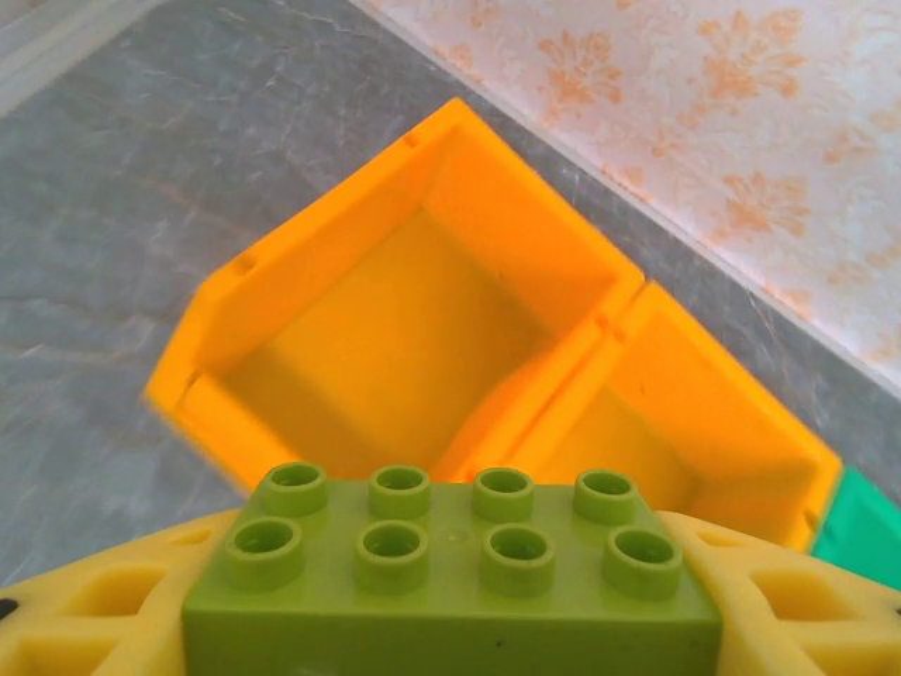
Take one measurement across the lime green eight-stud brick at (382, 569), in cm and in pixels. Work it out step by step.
Actual span ≈ 6.2 cm
Opposite edges: (203, 569), (690, 569)
Apparent span = 690 − 203 = 487 px
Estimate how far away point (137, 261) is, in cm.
26.8
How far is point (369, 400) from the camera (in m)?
0.274
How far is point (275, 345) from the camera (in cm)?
26.8
